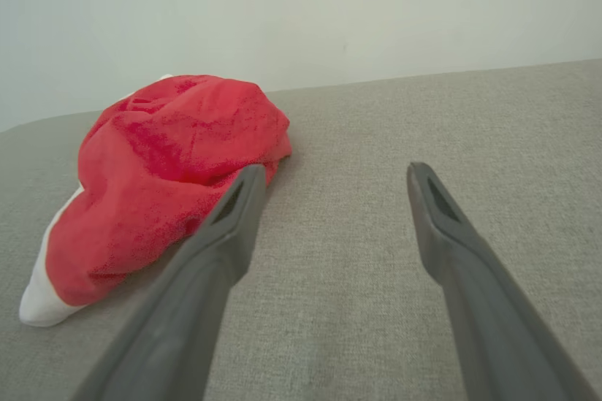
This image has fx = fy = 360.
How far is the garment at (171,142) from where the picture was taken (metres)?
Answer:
I'd estimate 0.221 metres.
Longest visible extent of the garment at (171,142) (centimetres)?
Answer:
Somewhere around 16.2 centimetres.
